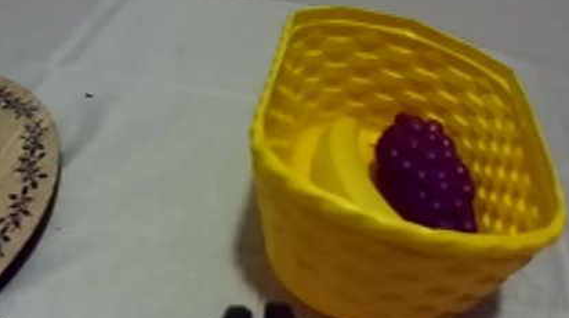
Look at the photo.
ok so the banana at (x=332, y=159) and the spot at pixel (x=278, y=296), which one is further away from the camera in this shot the banana at (x=332, y=159)
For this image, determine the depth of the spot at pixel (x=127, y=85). around 461 millimetres
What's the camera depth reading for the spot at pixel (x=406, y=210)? around 372 millimetres
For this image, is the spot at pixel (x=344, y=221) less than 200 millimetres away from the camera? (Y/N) N
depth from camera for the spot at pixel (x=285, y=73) around 345 millimetres
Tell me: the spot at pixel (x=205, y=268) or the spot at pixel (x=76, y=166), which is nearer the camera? the spot at pixel (x=205, y=268)
